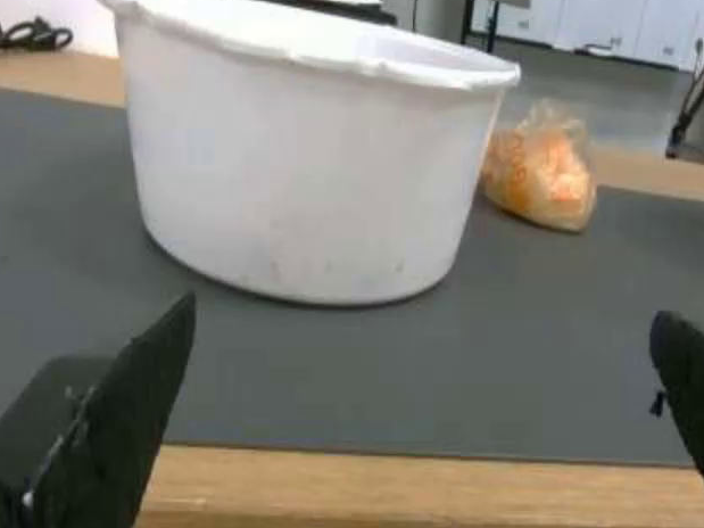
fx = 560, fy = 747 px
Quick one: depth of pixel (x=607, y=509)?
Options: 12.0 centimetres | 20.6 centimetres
20.6 centimetres
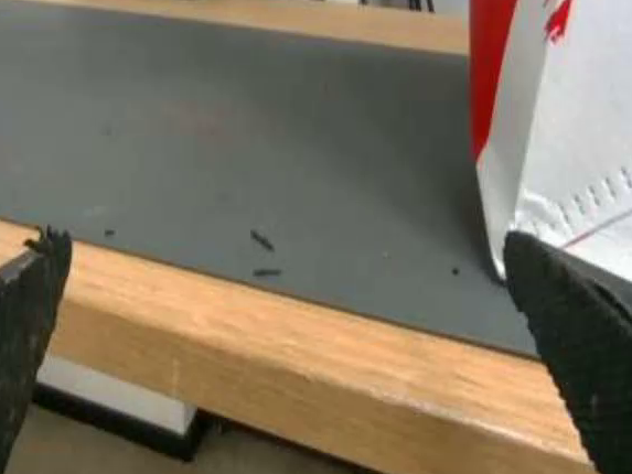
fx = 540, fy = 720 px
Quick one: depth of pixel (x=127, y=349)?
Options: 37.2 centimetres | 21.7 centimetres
21.7 centimetres
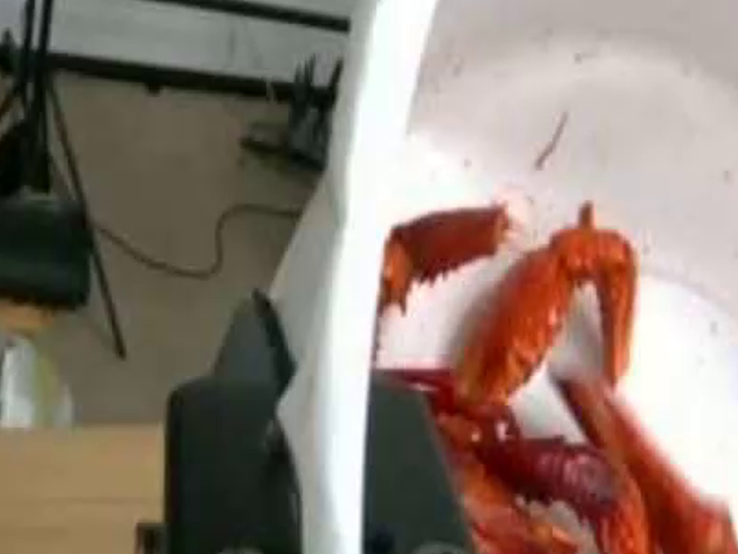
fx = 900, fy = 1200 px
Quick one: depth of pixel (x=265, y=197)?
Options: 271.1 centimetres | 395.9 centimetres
271.1 centimetres
